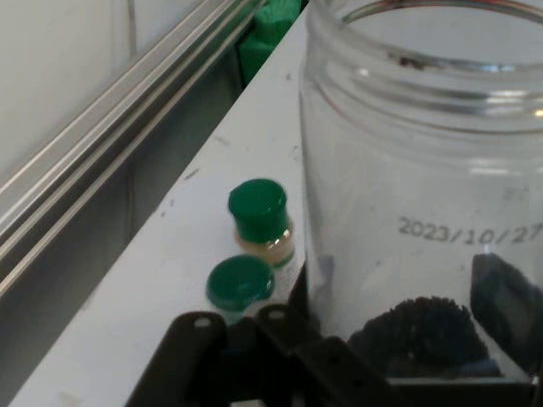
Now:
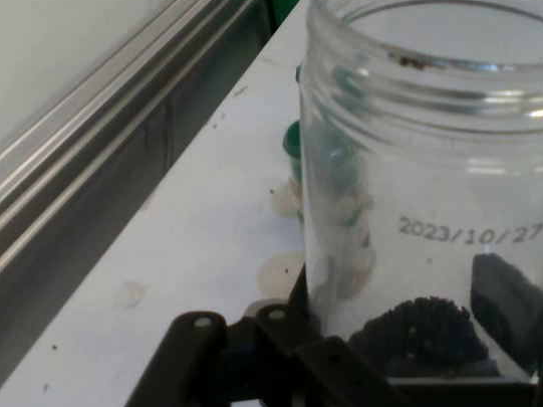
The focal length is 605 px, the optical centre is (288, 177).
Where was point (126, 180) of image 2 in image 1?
[86, 242]
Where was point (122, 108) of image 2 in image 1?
[77, 181]
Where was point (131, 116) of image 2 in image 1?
[88, 187]
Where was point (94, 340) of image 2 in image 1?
out of view
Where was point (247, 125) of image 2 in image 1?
[195, 213]
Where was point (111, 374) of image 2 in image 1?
out of view
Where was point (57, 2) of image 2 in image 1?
[15, 74]
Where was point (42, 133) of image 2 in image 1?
out of view
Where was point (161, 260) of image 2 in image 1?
[97, 370]
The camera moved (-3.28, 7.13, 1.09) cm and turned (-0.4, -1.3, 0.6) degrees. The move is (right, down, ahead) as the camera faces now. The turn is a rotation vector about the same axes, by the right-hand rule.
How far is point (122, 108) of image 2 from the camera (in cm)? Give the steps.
In image 1: (77, 181)
Lens distortion: small
With the camera's turn undone = (77, 181) rotated by (0.4, 1.3, -0.6) degrees = (92, 179)
Parallax in y = 179 - 108 = 71 px
Pixels from centre = 179 - 177 = 2 px
Depth = (focal length * move down - pixels from centre * move ahead) / parallax = (605 * 7.13 - 2 * 1.09) / 71 = (4313.65 - 2.18) / 71 = 4311.47 / 71 = 60.7 cm
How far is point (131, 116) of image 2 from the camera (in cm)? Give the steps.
In image 1: (88, 187)
Lens distortion: small
With the camera's turn undone = (88, 187) rotated by (0.4, 1.3, -0.6) degrees = (103, 185)
Parallax in y = 185 - 116 = 69 px
Pixels from centre = 185 - 177 = 8 px
Depth = (focal length * move down - pixels from centre * move ahead) / parallax = (605 * 7.13 - 8 * 1.09) / 69 = (4313.65 - 8.72) / 69 = 4304.93 / 69 = 62.4 cm
